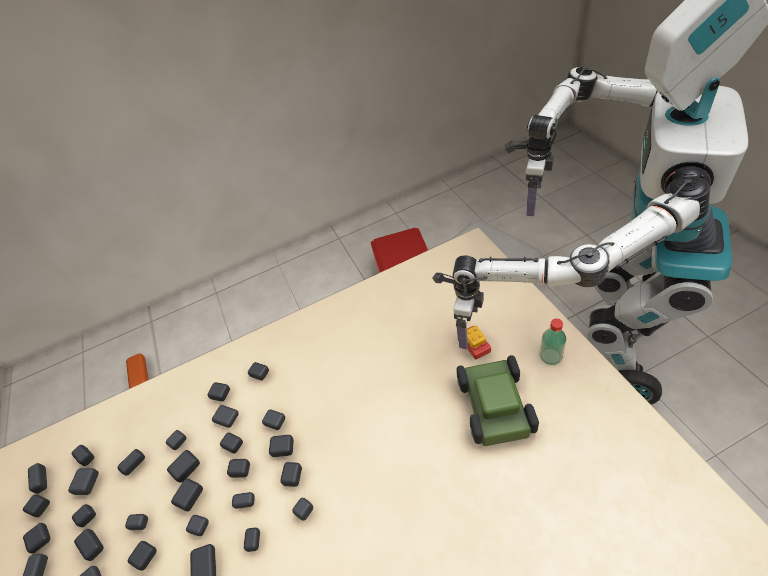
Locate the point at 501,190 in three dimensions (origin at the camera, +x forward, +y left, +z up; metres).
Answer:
(3.050, -0.742, 0.616)

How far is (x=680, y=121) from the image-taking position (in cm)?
127.7

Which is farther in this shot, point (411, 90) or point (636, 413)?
point (411, 90)

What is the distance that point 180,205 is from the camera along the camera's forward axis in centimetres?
256.1

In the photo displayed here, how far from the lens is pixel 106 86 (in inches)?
81.20

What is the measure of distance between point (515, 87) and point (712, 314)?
1.717 m

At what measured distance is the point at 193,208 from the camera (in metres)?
2.604

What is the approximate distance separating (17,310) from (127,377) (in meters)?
0.676

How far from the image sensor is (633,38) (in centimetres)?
263.0

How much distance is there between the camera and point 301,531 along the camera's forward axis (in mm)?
1241

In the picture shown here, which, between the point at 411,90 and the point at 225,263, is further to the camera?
the point at 225,263

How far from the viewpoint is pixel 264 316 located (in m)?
2.690

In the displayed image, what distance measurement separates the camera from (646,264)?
1804mm

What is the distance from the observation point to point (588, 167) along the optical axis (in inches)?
120.40

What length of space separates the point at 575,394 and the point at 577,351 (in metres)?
0.144

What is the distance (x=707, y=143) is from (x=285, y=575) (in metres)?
1.494

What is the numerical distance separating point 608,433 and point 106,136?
7.628ft

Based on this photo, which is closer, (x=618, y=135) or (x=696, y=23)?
(x=696, y=23)

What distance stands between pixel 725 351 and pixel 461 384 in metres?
1.502

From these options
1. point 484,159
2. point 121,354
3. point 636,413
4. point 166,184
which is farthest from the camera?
point 484,159

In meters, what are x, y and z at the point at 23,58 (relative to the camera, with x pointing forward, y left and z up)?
(1.882, 1.404, 0.894)

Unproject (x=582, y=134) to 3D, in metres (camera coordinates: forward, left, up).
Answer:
(3.285, -1.350, 1.044)

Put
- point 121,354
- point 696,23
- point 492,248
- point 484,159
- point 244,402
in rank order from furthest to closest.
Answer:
point 484,159 > point 121,354 > point 492,248 > point 244,402 > point 696,23
